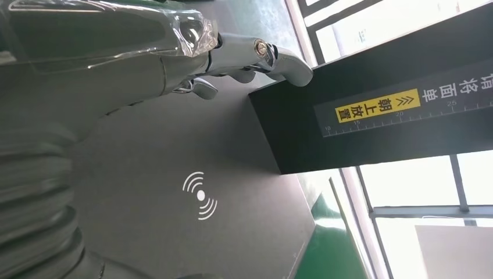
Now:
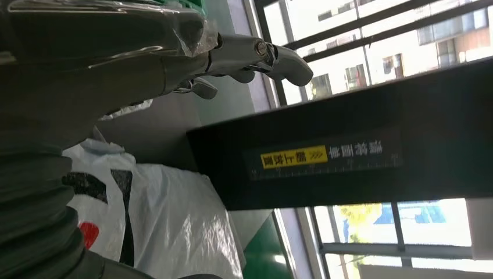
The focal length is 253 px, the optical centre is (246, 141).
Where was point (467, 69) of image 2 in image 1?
out of view
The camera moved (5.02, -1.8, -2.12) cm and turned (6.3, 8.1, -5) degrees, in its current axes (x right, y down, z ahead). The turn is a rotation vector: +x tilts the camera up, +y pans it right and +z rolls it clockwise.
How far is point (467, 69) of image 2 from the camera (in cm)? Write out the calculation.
Same point in image 1: out of view, so can't triangulate
Estimated depth ≈ 25.1 cm
